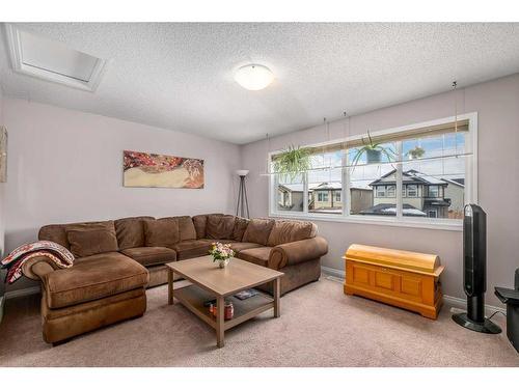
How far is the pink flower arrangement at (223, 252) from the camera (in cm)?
250.8
